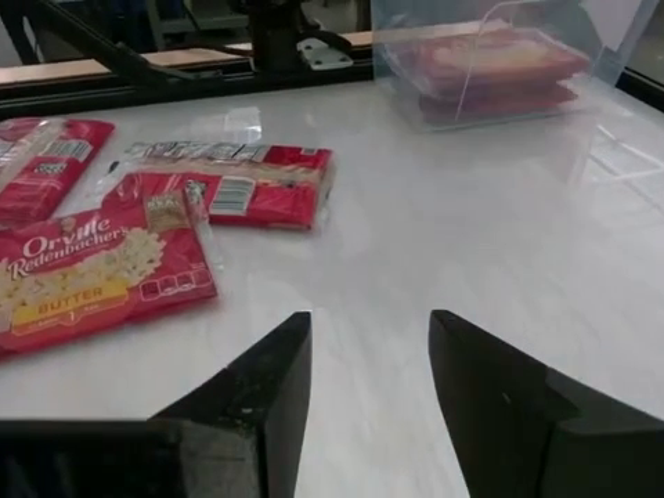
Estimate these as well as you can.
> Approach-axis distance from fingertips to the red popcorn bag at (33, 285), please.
134 mm
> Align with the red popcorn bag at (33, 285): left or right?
left
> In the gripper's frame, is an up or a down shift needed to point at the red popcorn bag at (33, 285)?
down
